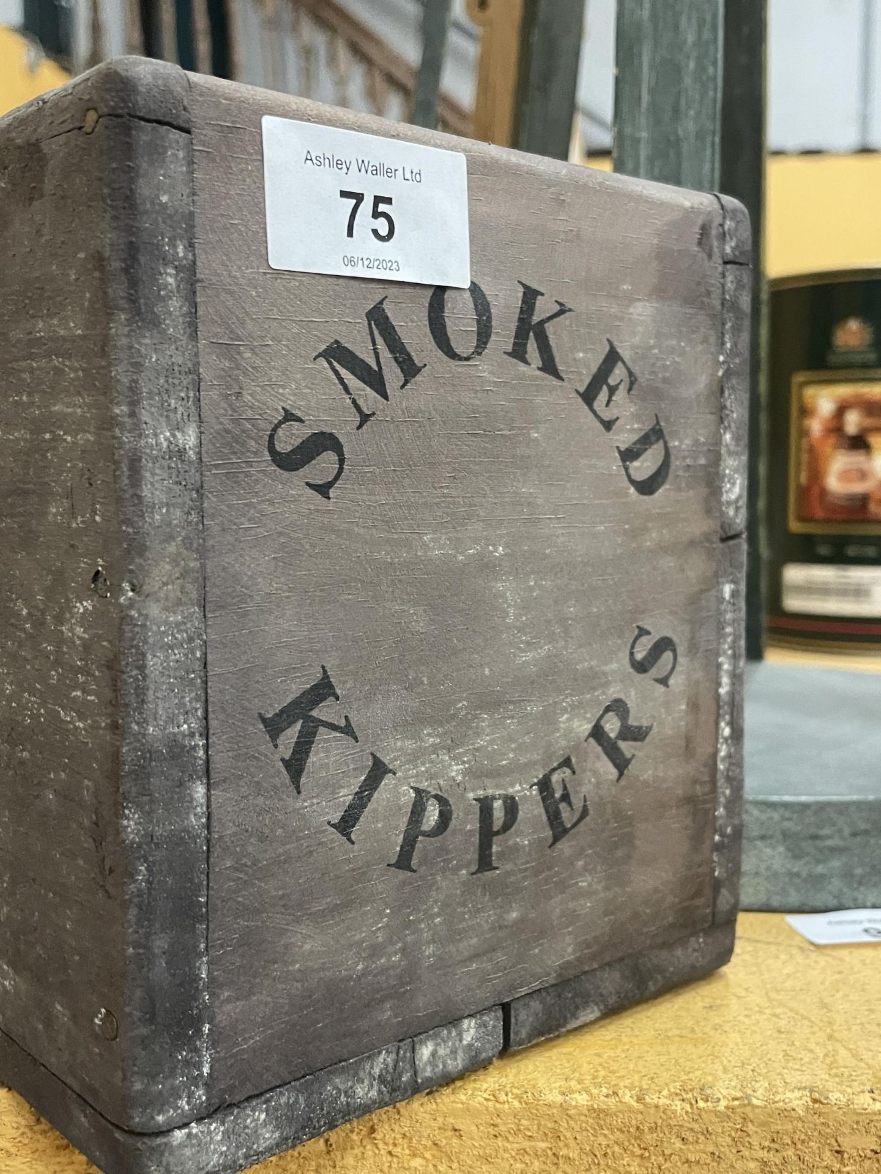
the white paper tag at (364, 205) camera distance (millimetres) ... 435
the spot at pixel (59, 760) depth (millimetres) ... 427
measured depth of the spot at pixel (578, 631) (millimetres) ... 484
range to the spot at pixel (424, 788) (millimetres) ... 455
real distance the spot at pixel (424, 788) to the white paper tag at (364, 205) (millimetres) ... 157
Euclidean distance the spot at pixel (559, 338) to the spot at pixel (578, 631) (millimetres) ... 84
